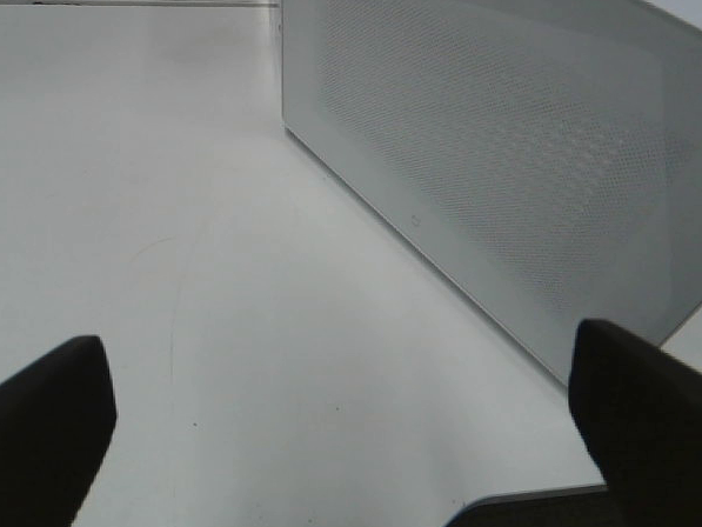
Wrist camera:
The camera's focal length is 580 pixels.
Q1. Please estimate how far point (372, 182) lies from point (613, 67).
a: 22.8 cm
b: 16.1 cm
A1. a

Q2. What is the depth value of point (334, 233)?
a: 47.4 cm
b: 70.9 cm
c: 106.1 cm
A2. a

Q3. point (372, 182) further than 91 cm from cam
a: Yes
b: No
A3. b

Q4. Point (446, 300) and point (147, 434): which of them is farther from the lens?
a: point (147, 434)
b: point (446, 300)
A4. b

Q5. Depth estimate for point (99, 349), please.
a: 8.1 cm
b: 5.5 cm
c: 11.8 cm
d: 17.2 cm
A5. c

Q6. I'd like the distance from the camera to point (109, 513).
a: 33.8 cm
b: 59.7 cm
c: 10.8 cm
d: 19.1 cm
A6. a

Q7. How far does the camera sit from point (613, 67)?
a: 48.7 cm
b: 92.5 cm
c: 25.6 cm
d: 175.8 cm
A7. c

